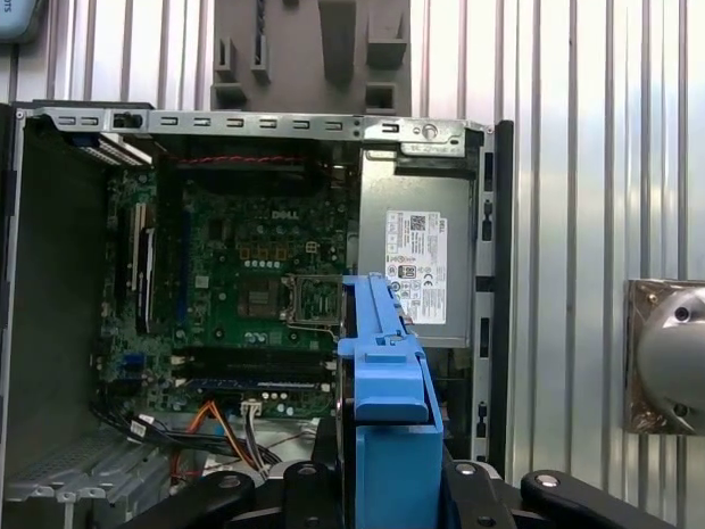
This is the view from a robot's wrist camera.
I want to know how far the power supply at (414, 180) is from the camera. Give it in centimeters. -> 31.5 cm
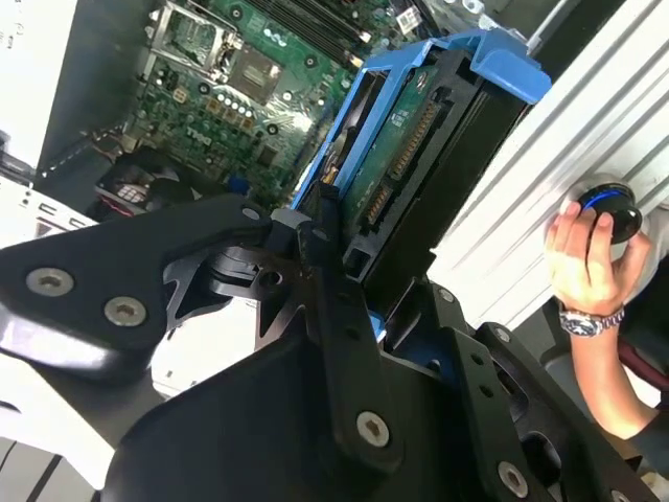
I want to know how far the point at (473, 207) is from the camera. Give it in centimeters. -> 47.8 cm
